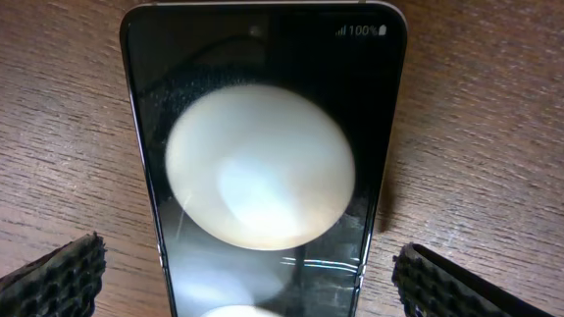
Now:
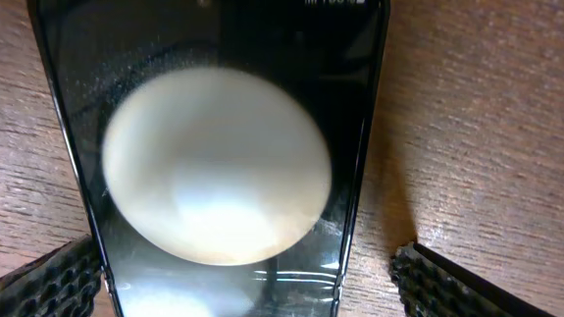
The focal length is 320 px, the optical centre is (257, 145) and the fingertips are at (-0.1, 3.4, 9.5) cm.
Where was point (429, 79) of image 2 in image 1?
[445, 97]
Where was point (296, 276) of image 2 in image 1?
[321, 263]
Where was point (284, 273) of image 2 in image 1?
[310, 261]
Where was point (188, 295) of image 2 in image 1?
[227, 275]
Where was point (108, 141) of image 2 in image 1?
[171, 142]
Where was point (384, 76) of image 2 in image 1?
[403, 93]
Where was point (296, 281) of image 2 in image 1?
[322, 267]
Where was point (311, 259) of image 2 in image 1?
[336, 249]
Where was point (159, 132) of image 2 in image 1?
[213, 137]
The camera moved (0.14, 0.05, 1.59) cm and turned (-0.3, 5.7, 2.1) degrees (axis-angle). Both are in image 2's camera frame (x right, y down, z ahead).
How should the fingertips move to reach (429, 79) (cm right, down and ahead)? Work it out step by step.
Same point in image 1: (445, 97)
Lens distortion: small
Without the rotation = (445, 97) rotated by (0.3, -5.7, -2.1) degrees = (403, 92)
Parallax in x = 403 - 429 = -26 px
Pixels from centre = 403 - 257 = 146 px
Depth = (focal length * move right - pixels from centre * move ahead) / parallax = (320 * 0.14 - 146 * 1.59) / (-26) = (44.8 - 232.14) / (-26) = -187.34 / (-26) = 7.2 cm
Right of the camera = (x - centre x) * depth / focal length = (429 - 257) * 7.2 / 320 = 3.9 cm
Down from the camera = (y - centre y) * depth / focal length = (79 - 145) * 7.2 / 320 = -1.5 cm
From the fingertips = (right, down, depth) - fingertips = (3.9, -1.5, 7.2) - (-0.1, 3.4, 9.5) = (4.0, -4.9, -2.3) cm
Would closing now pinch that exact spot? no
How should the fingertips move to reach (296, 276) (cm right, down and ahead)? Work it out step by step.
Same point in image 1: (321, 263)
Lens distortion: small
Without the rotation = (321, 263) rotated by (0.3, -5.7, -2.1) degrees = (293, 258)
Parallax in y = 258 - 276 = -18 px
Pixels from centre = 258 - 145 = 113 px
Depth = (focal length * move down - pixels from centre * move ahead) / parallax = (320 * 0.05 - 113 * 1.59) / (-18) = (16 - 179.67) / (-18) = -163.67 / (-18) = 9.1 cm
Right of the camera = (x - centre x) * depth / focal length = (296 - 257) * 9.1 / 320 = 1.1 cm
Down from the camera = (y - centre y) * depth / focal length = (276 - 145) * 9.1 / 320 = 3.7 cm
From the fingertips = (right, down, depth) - fingertips = (1.1, 3.7, 9.1) - (-0.1, 3.4, 9.5) = (1.2, 0.3, -0.4) cm
Would closing now pinch that exact spot? yes
